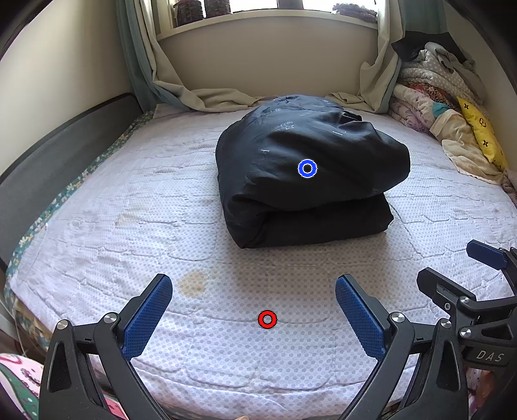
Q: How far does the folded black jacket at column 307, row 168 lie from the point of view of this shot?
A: approx. 0.211 meters
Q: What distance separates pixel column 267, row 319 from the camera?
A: approx. 0.218 meters
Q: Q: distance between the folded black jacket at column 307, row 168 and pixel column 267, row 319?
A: approx. 0.182 meters
